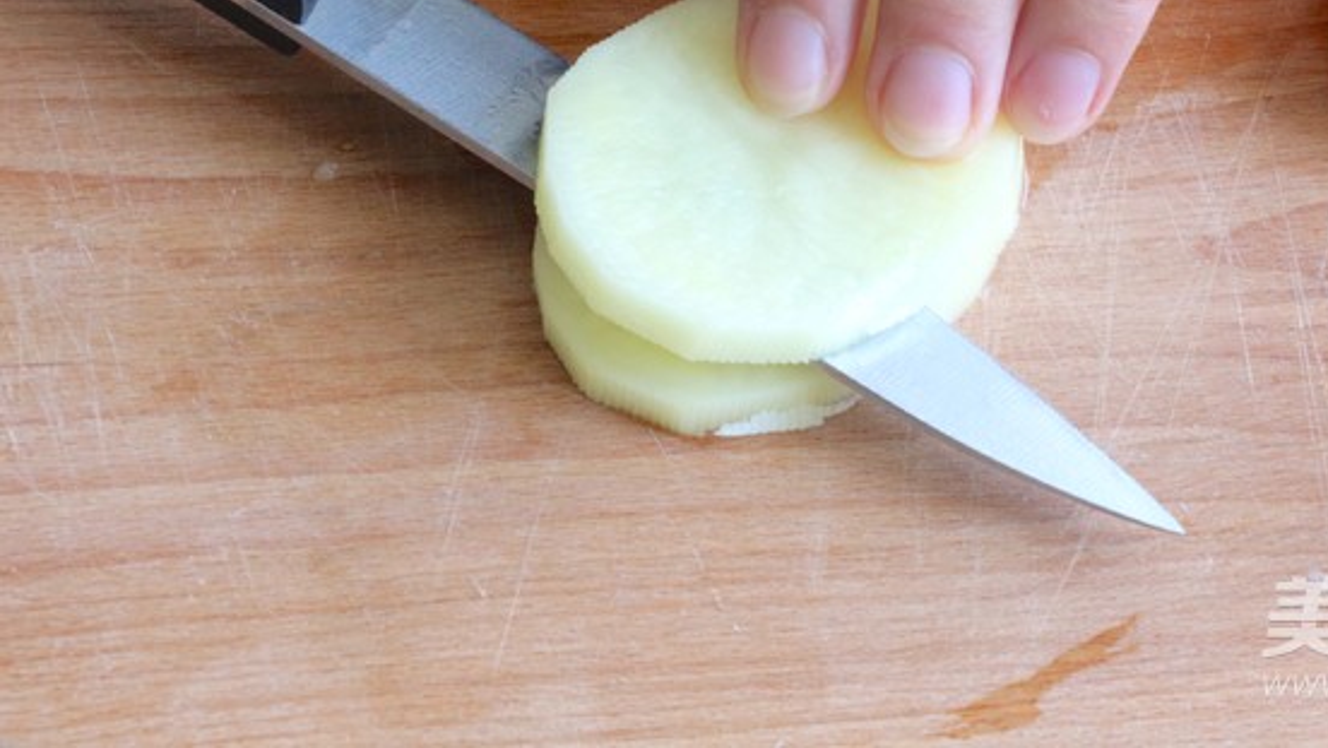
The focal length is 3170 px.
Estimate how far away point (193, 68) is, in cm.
40.9
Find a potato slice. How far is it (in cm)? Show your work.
Location: (754, 203)
Edge pixels: (542, 145), (989, 270)
Size in the image = √((989 − 542)² + (270 − 145)²) = 464 px
True size ≈ 5.6 cm
Distance = focal length × true size / size in the image = 3170 × 5.6 / 464 = 38.3 cm
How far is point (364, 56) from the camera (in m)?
0.392
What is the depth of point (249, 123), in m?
0.404
